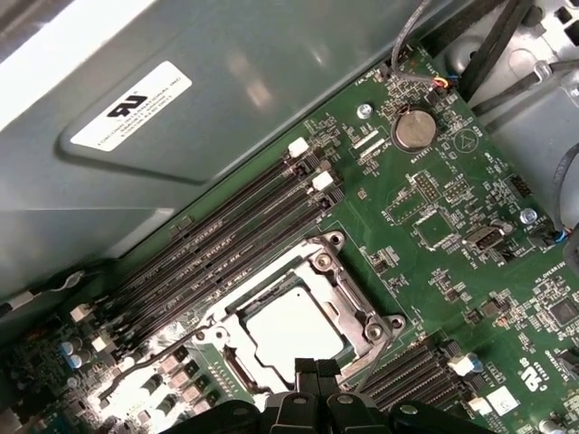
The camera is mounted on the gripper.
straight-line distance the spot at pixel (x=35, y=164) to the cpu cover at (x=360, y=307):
15.5 cm
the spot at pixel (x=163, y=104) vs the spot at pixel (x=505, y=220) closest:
the spot at pixel (x=163, y=104)
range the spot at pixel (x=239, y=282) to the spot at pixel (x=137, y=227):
6.4 cm
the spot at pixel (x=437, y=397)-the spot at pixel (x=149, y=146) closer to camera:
the spot at pixel (x=149, y=146)
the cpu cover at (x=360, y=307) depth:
18.8 cm
